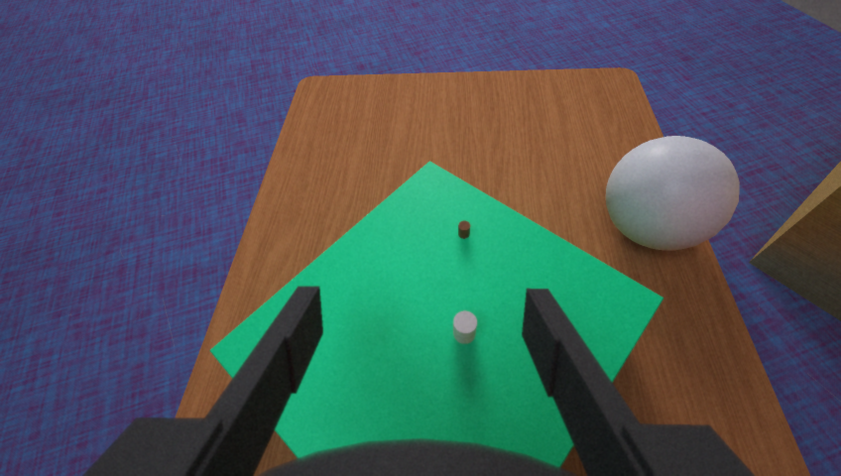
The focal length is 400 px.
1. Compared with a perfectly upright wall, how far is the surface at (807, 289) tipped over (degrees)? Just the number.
0
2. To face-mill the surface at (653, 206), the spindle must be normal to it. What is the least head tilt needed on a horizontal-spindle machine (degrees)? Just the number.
27
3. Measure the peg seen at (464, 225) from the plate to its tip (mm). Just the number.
8
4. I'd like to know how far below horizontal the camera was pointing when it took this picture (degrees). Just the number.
55
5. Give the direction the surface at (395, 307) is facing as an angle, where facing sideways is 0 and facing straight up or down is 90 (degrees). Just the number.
90
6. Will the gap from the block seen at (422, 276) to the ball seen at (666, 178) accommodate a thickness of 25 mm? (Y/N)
Y
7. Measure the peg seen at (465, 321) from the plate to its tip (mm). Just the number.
13
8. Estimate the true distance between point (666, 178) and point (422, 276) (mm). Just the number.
138
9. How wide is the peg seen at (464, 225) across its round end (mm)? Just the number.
6
